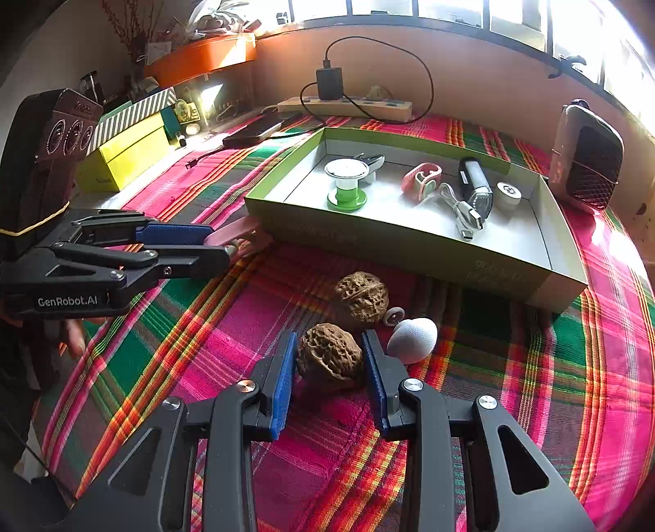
The spot at x=242, y=194 is it farther from camera than the spot at x=294, y=243? True or false? True
Need depth of the spot at x=273, y=218 from the camera. Tell me briefly. About 16.5 centimeters from the camera.
Looking at this photo, what's the depth of the spot at x=131, y=132? Tell me briefly. Around 29.0 centimeters.
Which one is closer to the lens, the spot at x=374, y=102 or the spot at x=211, y=118, in this image? Answer in a sentence. The spot at x=374, y=102 is closer to the camera.
Length of the straight line joining the spot at x=242, y=194 and the spot at x=294, y=243? Answer in a sentence. That's roughly 10.0 centimeters.
Give me the depth of the spot at x=362, y=374. Tell me briefly. 10.3 centimeters.
How far are the spot at x=374, y=102 and the spot at x=273, y=218 from each other? Answer in a sentence. It's about 35.2 centimeters.
From the spot at x=131, y=132, how far is the spot at x=362, y=374? Tell me briefly. Around 50.0 centimeters.
